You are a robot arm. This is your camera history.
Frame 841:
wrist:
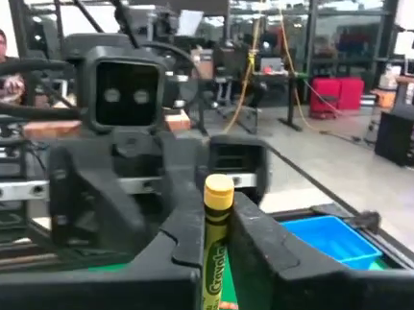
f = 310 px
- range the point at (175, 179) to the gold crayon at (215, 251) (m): 0.06
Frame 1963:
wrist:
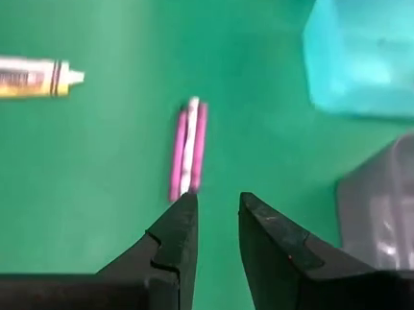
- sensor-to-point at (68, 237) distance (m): 0.23
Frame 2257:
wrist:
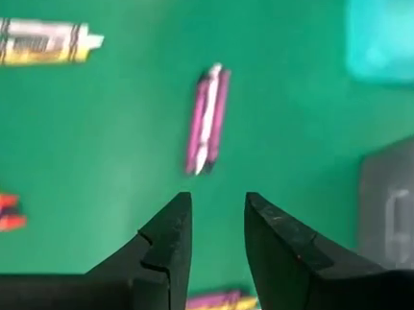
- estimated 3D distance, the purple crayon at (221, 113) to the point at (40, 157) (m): 0.16
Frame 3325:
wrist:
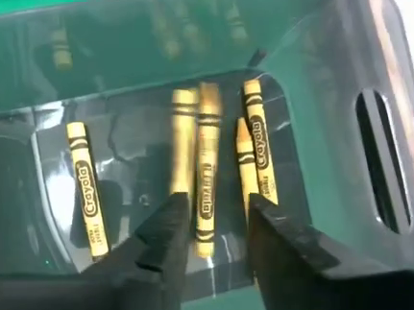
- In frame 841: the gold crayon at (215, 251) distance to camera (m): 0.10
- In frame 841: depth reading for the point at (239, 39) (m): 4.42
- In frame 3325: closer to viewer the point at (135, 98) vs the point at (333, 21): point at (333, 21)
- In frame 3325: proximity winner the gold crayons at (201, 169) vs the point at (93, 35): point at (93, 35)
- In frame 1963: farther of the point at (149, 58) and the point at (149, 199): point at (149, 58)
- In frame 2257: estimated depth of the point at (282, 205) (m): 0.27
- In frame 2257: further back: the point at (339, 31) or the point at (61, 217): point at (339, 31)
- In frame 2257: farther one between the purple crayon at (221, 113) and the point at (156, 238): purple crayon at (221, 113)
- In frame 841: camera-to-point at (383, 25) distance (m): 4.81
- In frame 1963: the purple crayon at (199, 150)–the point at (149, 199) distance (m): 0.06
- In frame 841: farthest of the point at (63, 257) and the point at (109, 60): point at (63, 257)
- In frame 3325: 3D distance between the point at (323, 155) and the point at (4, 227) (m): 0.17
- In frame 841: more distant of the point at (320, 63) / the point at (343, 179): point at (320, 63)
